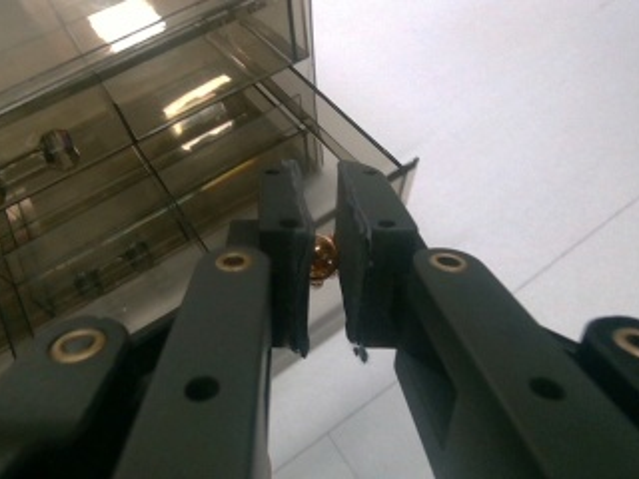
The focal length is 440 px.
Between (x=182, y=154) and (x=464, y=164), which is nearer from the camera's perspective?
(x=182, y=154)

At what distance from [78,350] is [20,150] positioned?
10.4 centimetres

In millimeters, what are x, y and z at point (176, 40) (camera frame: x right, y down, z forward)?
(-47, -66, 140)

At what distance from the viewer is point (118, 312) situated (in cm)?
19.7

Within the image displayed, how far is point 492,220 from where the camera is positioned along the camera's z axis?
0.215 meters

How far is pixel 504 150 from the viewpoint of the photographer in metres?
0.239

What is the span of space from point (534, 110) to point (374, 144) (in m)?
0.142

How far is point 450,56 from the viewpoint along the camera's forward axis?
0.285 metres

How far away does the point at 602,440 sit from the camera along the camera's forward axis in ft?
0.161

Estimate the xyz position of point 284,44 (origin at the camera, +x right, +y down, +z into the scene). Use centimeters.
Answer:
(-1.4, -7.7, 17.0)

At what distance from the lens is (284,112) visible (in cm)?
19.9

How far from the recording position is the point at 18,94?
0.124 m

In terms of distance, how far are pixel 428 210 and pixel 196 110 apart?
0.121 m

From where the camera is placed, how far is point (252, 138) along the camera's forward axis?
0.195 metres

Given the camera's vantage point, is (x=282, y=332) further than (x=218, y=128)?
No

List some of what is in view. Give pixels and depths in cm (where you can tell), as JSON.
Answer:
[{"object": "open drawer", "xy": [284, 150], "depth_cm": 21.0}, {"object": "bar handle", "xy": [20, 164], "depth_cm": 13.3}, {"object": "small brass-coloured knob", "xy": [320, 258]}]

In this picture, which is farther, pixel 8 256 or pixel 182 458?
pixel 8 256

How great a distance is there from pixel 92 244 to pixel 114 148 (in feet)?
0.157
